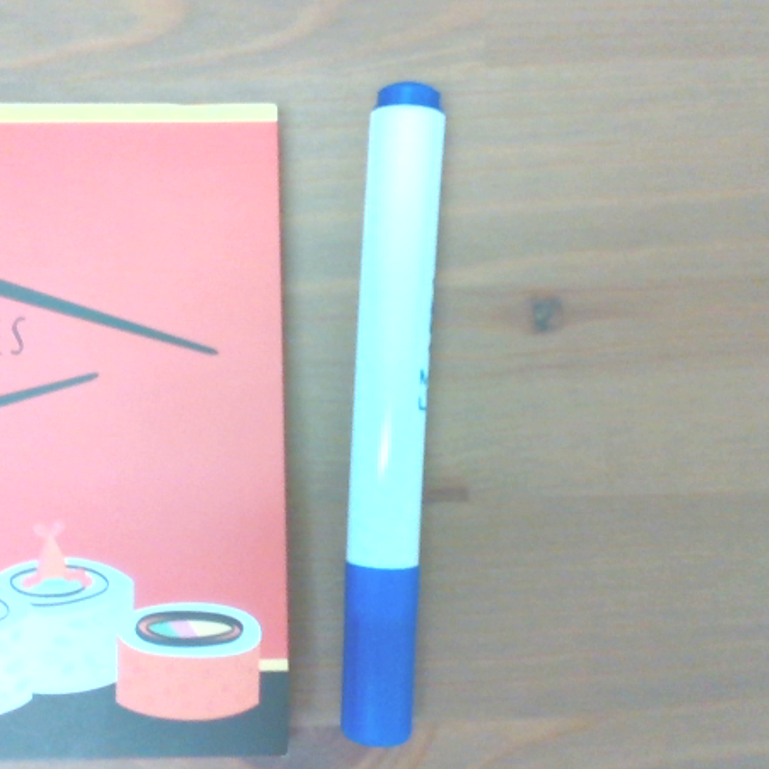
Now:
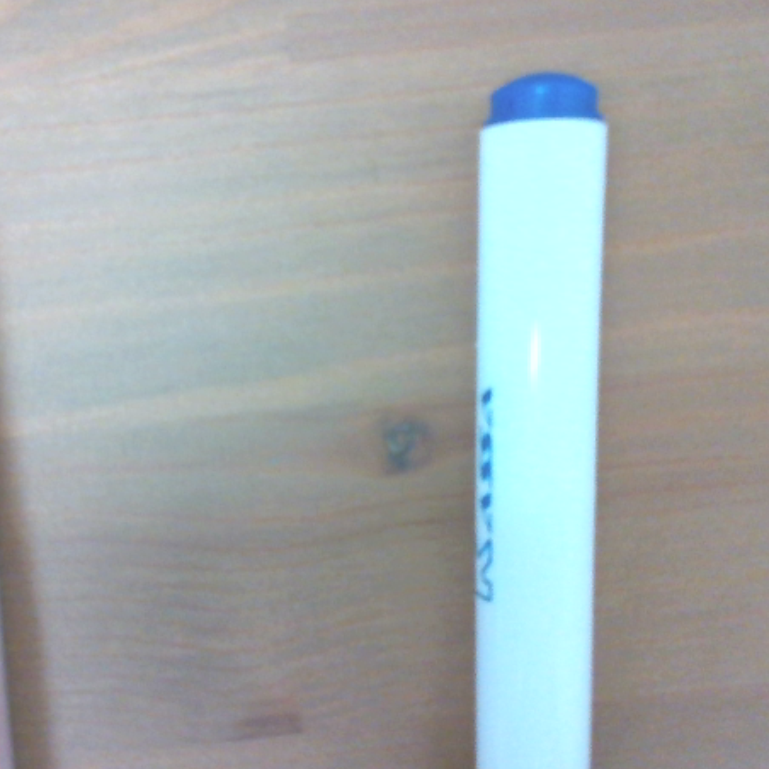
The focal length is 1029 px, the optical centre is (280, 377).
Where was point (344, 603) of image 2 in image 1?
[501, 416]
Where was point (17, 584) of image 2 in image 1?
[291, 389]
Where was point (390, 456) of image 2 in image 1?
[536, 322]
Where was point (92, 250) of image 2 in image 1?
[353, 178]
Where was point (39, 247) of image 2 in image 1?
[320, 174]
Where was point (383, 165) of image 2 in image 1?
[541, 134]
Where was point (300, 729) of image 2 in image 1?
[467, 498]
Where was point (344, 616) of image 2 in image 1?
[500, 425]
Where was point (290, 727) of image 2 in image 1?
[461, 496]
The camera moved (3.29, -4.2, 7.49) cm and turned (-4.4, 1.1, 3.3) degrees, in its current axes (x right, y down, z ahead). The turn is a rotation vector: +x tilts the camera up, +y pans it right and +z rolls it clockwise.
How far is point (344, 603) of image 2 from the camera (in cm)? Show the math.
Match in image 1: (501, 416)
Lens distortion: small
Corrected for the turn = (501, 416) rotated by (4.4, -1.1, -3.3) degrees = (480, 325)
Shift in y = 325 − 603 = -278 px
Pixels from centre = 325 − 377 = -52 px
Depth = (focal length × move down − pixels from centre × move ahead) / shift = (1029 × (-4.2) − (-52) × 7.49) / (-278) = (-4321.8 − (-389.48)) / (-278) = -3932.32 / (-278) = 14.1 cm
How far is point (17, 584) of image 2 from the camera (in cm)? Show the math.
Match in image 1: (291, 389)
Lens distortion: small
Corrected for the turn = (291, 389) rotated by (4.4, -1.1, -3.3) degrees = (270, 310)
Shift in y = 310 − 584 = -274 px
Pixels from centre = 310 − 377 = -67 px
Depth = (focal length × move down − pixels from centre × move ahead) / shift = (1029 × (-4.2) − (-67) × 7.49) / (-274) = (-4321.8 − (-501.83)) / (-274) = -3819.97 / (-274) = 13.9 cm
